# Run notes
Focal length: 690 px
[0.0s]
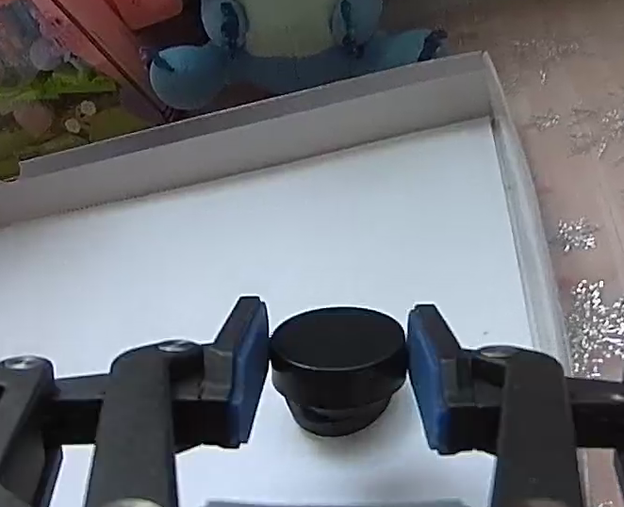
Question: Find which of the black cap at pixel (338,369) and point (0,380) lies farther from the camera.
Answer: black cap at pixel (338,369)

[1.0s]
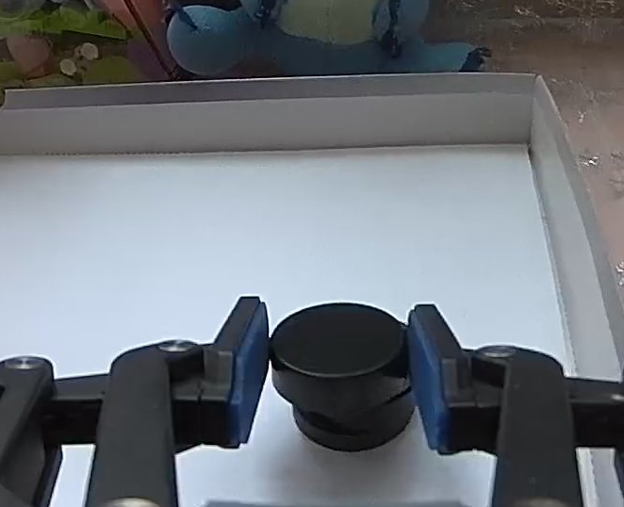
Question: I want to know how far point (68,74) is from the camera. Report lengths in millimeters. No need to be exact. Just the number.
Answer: 372

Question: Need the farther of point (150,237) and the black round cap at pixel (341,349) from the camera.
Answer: point (150,237)

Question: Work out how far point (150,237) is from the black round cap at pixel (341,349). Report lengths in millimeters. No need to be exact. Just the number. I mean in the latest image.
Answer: 136

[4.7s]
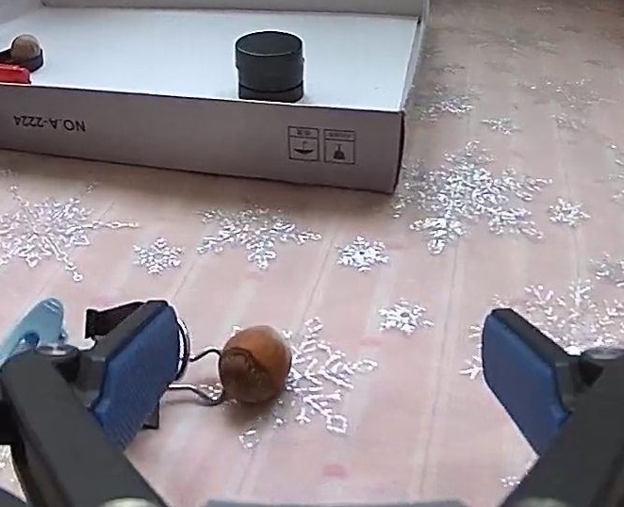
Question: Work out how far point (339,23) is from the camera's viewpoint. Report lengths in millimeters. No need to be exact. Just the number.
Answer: 440

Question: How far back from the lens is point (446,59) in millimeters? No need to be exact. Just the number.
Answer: 392

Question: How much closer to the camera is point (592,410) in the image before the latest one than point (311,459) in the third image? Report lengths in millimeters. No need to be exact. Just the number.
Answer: 92

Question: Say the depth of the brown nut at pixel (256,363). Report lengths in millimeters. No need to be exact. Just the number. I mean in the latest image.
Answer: 192

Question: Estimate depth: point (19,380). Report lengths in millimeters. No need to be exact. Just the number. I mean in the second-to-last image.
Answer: 85

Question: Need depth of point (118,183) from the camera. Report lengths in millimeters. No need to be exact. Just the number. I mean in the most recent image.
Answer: 284

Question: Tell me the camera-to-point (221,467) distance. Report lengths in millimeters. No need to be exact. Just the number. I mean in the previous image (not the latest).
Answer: 182

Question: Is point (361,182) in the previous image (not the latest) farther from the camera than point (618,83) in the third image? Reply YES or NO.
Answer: NO

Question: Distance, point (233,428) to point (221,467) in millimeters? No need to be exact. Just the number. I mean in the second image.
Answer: 87

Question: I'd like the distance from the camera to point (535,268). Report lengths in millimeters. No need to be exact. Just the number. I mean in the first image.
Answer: 207

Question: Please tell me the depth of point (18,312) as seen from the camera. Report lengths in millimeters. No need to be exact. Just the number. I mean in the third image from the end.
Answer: 313

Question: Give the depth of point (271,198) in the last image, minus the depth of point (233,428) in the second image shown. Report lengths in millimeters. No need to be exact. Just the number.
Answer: 174

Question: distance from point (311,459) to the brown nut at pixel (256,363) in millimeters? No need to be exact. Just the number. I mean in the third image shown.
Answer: 31

